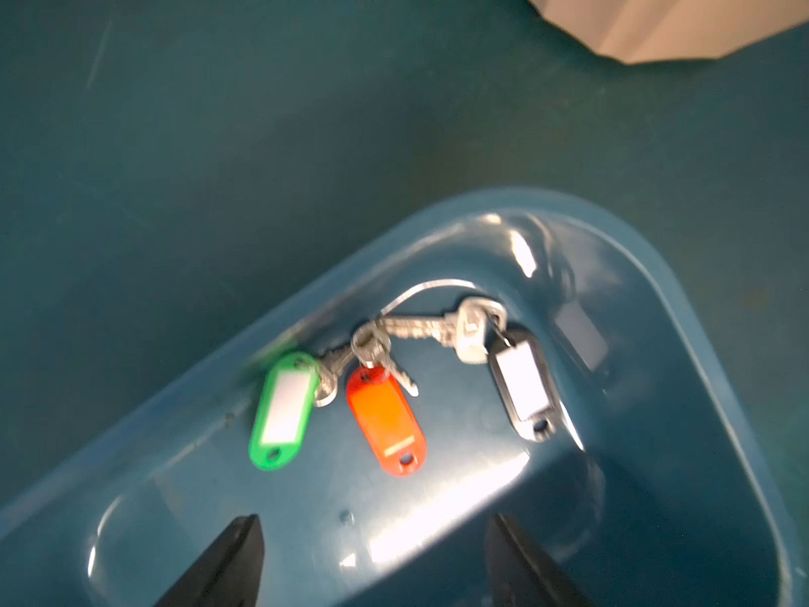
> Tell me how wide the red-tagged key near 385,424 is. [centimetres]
Probably around 2.2 centimetres.
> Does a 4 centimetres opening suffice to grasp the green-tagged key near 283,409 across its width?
yes
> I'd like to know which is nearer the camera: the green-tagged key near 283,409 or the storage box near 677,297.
The closer one is the storage box.
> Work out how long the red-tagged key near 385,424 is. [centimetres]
I'd say 4.9 centimetres.
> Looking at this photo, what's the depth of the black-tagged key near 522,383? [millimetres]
It's roughly 138 millimetres from the lens.
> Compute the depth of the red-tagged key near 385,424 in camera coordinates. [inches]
Approximately 5.5 inches.
